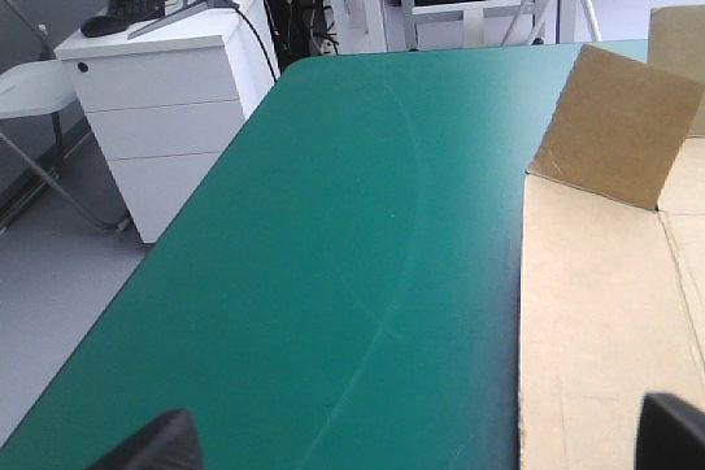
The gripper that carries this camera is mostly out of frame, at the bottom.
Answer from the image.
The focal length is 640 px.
lateral correction for the box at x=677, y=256 ... right
gripper advance to level with the box ... 29.5 cm
